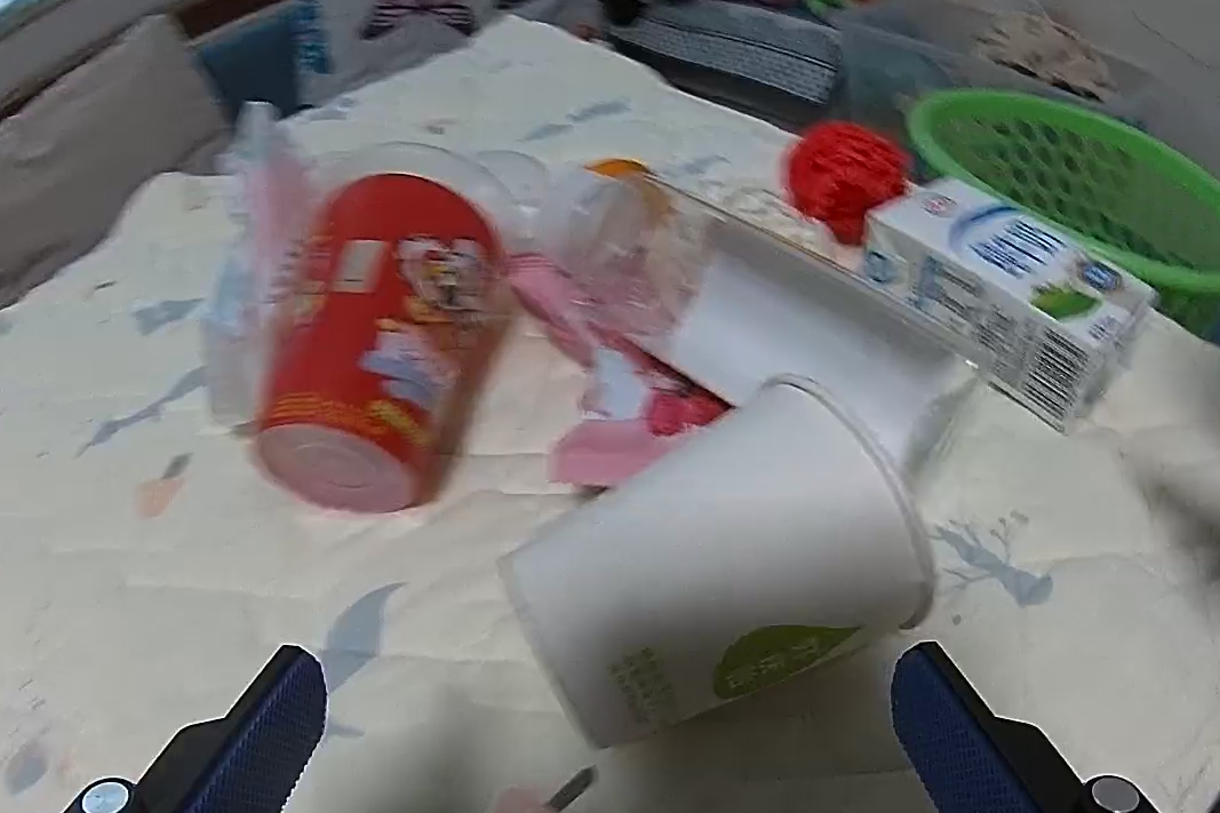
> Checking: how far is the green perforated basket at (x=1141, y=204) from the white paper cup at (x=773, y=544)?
about 52.8 centimetres
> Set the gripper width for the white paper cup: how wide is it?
about 5.6 centimetres
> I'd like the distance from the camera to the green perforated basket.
about 41.3 centimetres
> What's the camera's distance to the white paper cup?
about 13.9 centimetres
